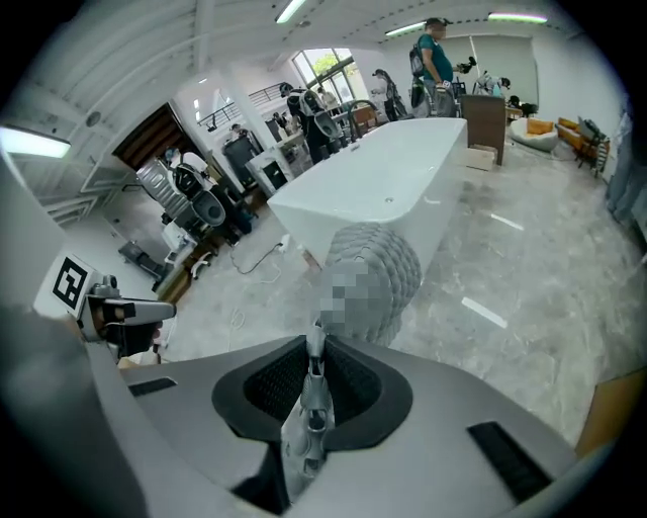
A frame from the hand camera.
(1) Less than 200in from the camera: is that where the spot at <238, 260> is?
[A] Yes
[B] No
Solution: A
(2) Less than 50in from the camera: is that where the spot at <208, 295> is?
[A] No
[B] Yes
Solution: A
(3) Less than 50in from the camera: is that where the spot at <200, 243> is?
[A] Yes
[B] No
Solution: B
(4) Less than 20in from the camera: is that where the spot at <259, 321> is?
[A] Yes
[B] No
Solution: B
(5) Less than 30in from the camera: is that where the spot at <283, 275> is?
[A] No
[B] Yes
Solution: A
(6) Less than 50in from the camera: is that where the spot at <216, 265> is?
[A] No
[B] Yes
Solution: A
